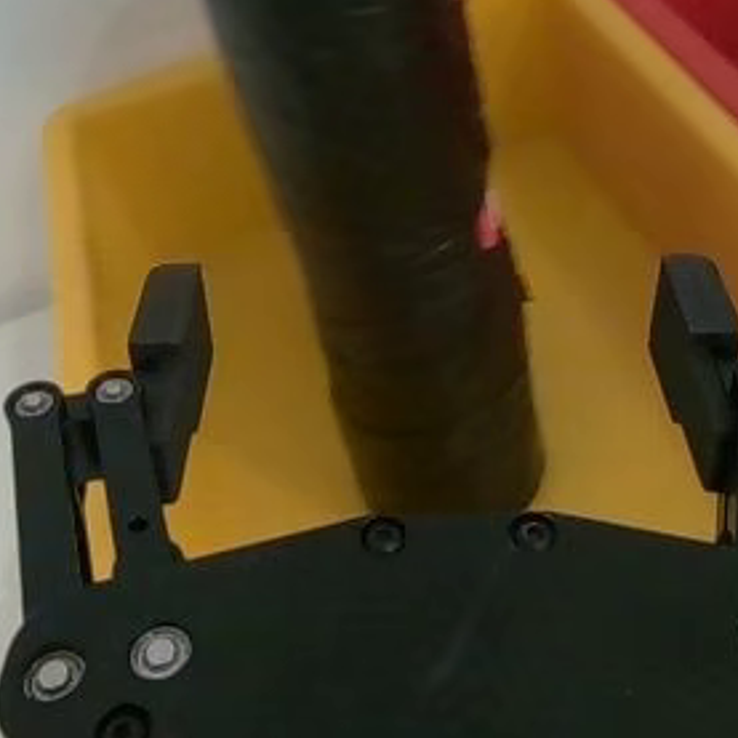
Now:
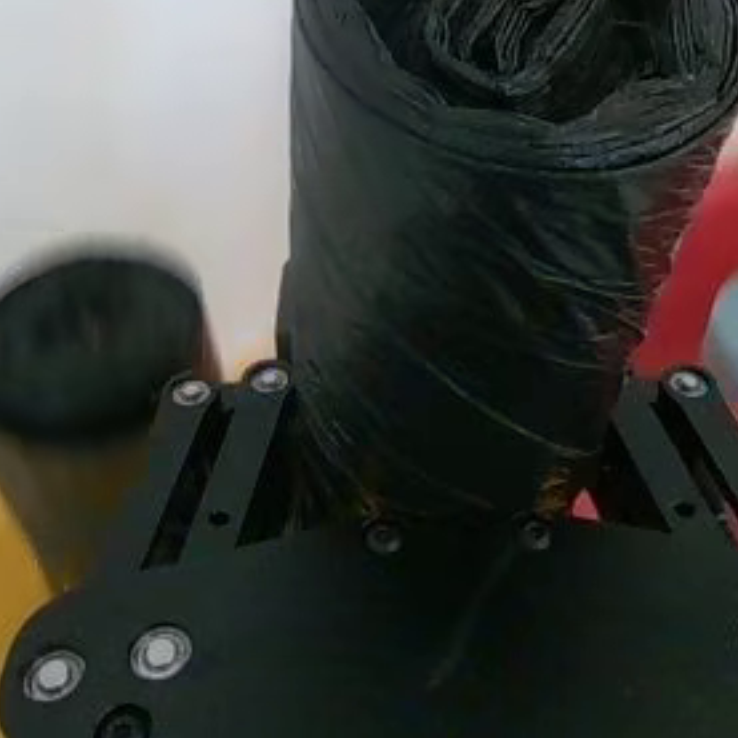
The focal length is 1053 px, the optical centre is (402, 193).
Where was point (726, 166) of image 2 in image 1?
out of view
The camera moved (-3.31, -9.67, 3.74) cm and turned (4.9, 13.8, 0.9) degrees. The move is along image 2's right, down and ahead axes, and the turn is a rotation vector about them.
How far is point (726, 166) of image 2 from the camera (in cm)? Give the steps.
Match in image 1: out of view, so can't triangulate
Estimated depth ≈ 40.6 cm
